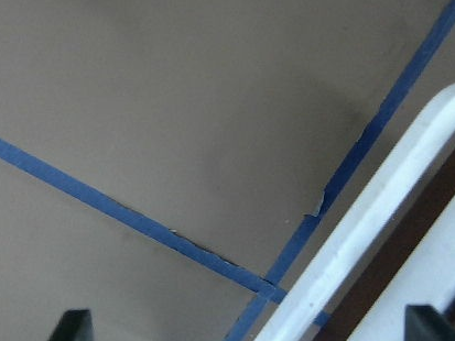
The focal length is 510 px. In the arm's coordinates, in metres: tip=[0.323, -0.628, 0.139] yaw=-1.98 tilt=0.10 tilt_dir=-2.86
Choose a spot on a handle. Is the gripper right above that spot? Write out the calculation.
Handle: pixel (379, 218)
Where the gripper would land: (211, 190)
Error right in the picture: about 0.041 m
Error up in the picture: about 0.031 m (measured in the arm's xy plane; from this camera angle, the point appears below the landing spot)
Picture right, in the arm's axes = (cos(yaw), sin(yaw)) = (cos(-1.98), sin(-1.98)) = (-0.398, -0.917)
Picture up, in the arm's axes = (-sin(yaw), cos(yaw)) = (0.917, -0.398)
Move = error right * picture right + error up * picture up = 0.041 * (-0.398, -0.917) + 0.031 * (0.917, -0.398) = (0.012, -0.050) m
New position = tip + move = (0.323, -0.628) + (0.012, -0.050) = (0.335, -0.678) m
Length of the move = sqrt(0.012^2 + (-0.050)^2) = 0.051 m
Lined up (within 0.02 m)? 0.051 >= 0.02, so no
